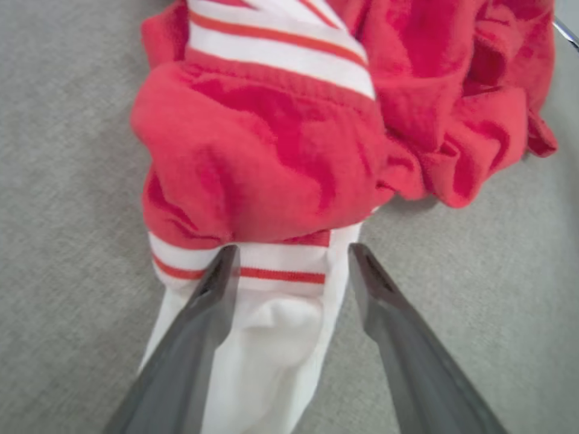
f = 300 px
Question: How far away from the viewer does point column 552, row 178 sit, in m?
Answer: It's roughly 0.210m from the lens.

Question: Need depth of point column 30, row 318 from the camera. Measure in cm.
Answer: It's roughly 10.1cm from the lens.

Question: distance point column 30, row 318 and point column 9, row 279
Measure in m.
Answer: My estimate is 0.016m.

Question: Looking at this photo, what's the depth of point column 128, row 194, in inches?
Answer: It's about 4.8in away.

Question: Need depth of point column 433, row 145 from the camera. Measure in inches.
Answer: Approximately 5.6in.

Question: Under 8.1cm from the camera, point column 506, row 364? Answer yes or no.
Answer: No

